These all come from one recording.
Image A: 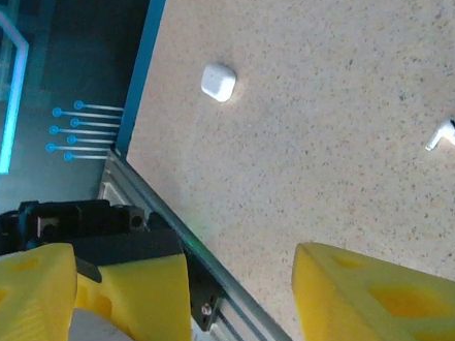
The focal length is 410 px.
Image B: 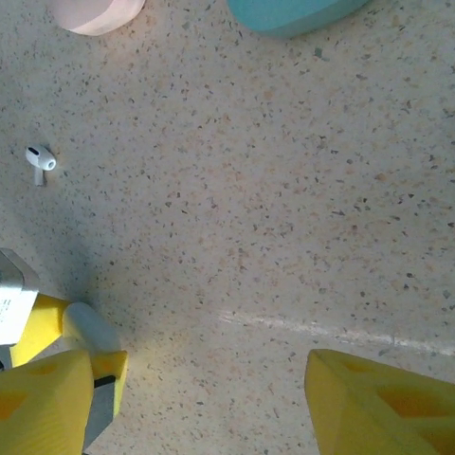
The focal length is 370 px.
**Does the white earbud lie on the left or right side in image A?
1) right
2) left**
1)

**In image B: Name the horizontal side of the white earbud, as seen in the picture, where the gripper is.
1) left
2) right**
2)

